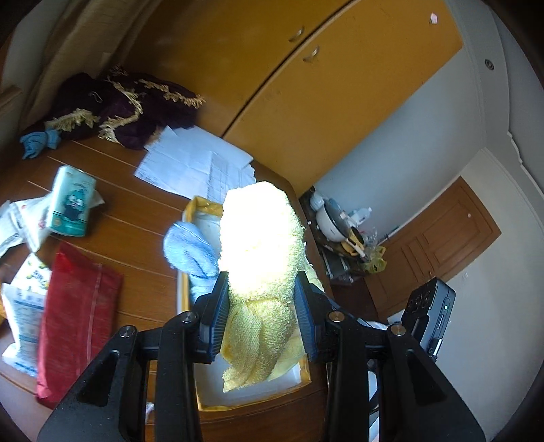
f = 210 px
**Question:** Depth to the spot at (269,305), please. In meters, please. Leave out the unit.
**Answer:** 0.100

**Question:** Depth to the spot at (234,165), please. In meters, please. Leave out the unit.
**Answer:** 0.570

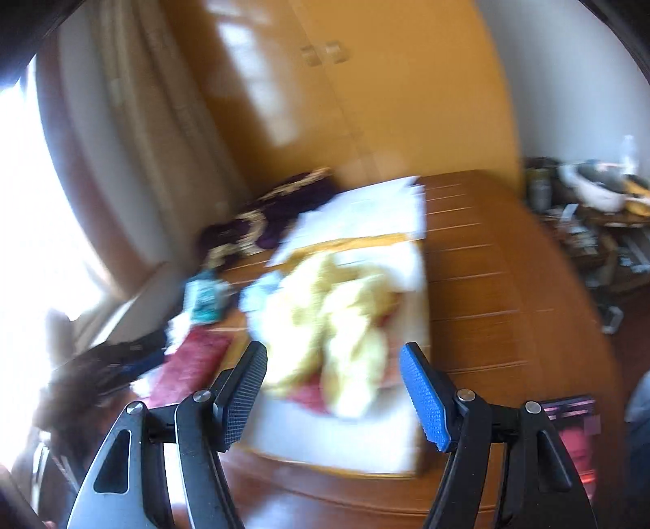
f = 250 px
**Question:** Depth to the spot at (300,133), please. In meters, please. Leave out the unit.
**Answer:** 0.613

**Question:** Depth to the spot at (477,102), please. In meters, please. Leave out the unit.
**Answer:** 0.431

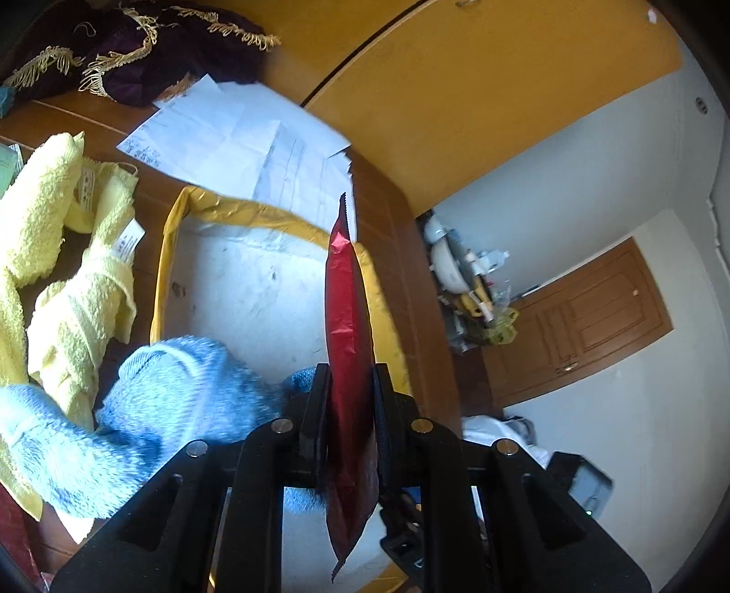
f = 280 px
**Question:** Depth to the spot at (485,319), please. In meters, please. Leave out the unit.
**Answer:** 1.417

**Question:** Depth to the spot at (312,251), please. In meters, please. Leave out the unit.
**Answer:** 0.260

